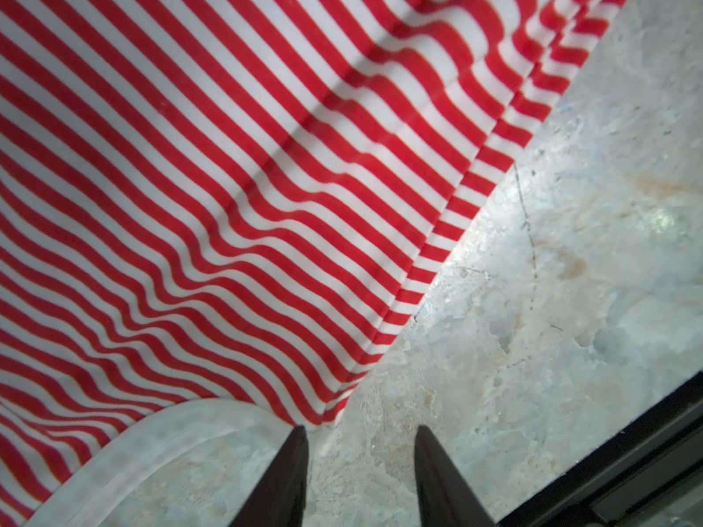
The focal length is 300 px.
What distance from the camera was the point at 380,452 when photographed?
150 mm

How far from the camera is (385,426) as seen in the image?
14.5cm

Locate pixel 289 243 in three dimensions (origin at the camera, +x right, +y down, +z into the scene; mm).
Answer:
(-24, -7, 117)

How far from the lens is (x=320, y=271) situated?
12.1 centimetres

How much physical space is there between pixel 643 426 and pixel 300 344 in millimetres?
189

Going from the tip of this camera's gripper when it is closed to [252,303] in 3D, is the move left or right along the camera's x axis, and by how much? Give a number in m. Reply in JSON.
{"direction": "left", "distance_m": 0.043}

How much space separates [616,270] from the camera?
127mm

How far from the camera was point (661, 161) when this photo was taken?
4.49 inches

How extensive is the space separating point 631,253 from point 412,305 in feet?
0.32

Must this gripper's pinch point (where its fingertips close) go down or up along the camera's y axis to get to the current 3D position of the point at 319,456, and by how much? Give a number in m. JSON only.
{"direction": "down", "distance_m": 0.039}

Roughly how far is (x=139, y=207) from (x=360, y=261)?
0.08m

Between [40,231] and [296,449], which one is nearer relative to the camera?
[296,449]

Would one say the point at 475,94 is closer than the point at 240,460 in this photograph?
Yes

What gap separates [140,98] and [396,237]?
0.10 meters

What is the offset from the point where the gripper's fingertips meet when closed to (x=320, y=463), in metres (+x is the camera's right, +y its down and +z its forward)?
(-0.018, 0.043, 0.057)

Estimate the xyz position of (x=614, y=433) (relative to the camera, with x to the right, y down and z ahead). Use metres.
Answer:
(0.144, 0.087, 0.154)

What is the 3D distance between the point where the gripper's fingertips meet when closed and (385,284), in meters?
0.05

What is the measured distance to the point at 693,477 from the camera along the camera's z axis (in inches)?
6.42

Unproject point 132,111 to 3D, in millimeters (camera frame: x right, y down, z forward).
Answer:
(-73, -47, 102)

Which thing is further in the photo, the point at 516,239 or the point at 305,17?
the point at 516,239

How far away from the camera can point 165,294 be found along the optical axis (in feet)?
0.39

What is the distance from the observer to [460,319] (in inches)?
5.13

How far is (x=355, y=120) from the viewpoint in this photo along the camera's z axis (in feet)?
0.33

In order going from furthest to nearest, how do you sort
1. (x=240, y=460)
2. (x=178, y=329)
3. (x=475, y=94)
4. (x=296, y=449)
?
1. (x=240, y=460)
2. (x=178, y=329)
3. (x=475, y=94)
4. (x=296, y=449)

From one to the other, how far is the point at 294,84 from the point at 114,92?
5.8 centimetres

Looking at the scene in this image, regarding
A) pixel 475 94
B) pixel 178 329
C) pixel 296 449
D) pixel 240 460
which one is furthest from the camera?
pixel 240 460

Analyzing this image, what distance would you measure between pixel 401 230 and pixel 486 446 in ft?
0.39
